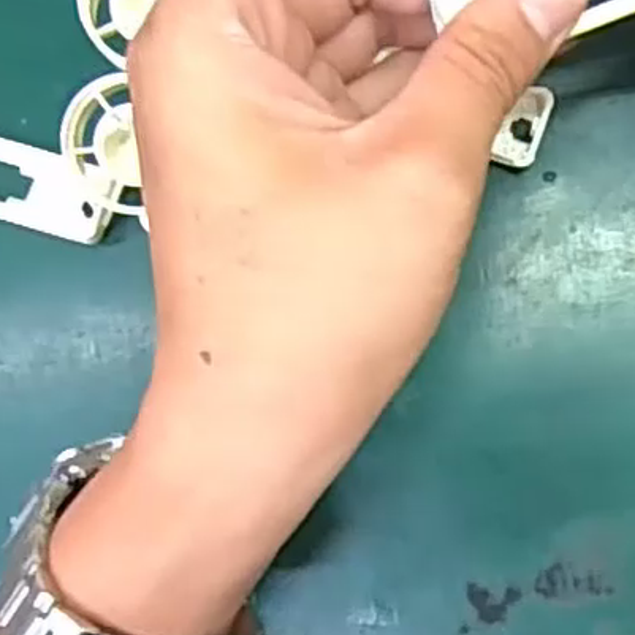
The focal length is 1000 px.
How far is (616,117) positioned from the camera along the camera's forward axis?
11.96 inches

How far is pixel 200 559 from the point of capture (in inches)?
8.43

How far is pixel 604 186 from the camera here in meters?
0.302

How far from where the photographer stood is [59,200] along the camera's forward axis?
32.6 cm

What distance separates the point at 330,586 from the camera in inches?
12.18

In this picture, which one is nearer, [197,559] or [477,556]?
[197,559]

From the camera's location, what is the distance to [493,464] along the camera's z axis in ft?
0.996

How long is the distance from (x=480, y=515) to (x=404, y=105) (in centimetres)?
14.4

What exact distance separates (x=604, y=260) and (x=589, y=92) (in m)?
0.053

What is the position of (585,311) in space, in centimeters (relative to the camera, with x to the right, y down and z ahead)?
(8.2, -0.2, 30.0)

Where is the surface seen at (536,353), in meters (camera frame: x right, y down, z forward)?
(0.067, 0.011, 0.302)

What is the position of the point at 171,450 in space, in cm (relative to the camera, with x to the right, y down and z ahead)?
(-3.0, 2.8, 21.5)

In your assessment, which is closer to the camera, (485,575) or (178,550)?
(178,550)

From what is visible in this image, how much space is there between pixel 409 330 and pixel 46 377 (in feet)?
0.525

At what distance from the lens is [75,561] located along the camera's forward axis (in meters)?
0.225

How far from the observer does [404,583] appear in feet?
1.000

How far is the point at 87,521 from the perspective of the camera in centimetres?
22.7

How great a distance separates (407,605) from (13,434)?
13.3cm

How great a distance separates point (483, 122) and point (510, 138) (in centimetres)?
10.0

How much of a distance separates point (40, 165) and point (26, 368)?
6.4cm
